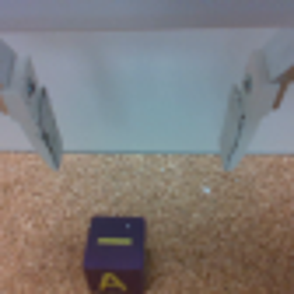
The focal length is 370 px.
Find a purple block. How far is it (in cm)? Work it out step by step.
Location: (113, 264)
Opposite edges: (85, 255), (141, 255)
Size in pixels = 141 - 85 = 56 px
True size: about 3.2 cm
Distance from the camera = focal length * true size / size in pixels = 370 * 3.2 / 56 = 21.1 cm
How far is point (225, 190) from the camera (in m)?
0.286
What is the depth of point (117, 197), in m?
0.281
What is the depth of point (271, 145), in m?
0.304
